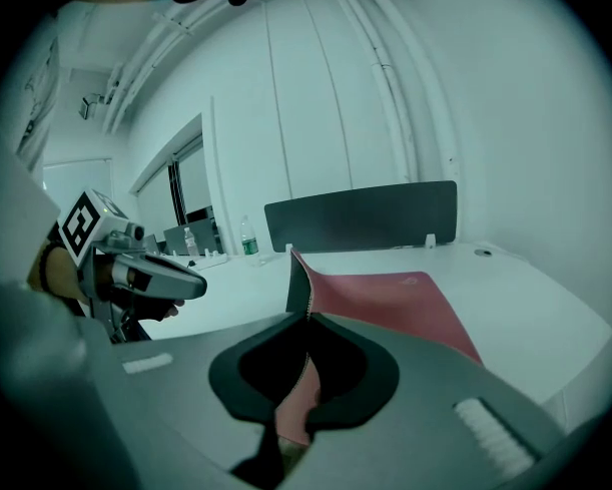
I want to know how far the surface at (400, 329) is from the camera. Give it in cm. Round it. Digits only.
23
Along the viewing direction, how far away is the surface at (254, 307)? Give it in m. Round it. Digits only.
0.38
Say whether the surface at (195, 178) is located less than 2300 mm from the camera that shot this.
Yes
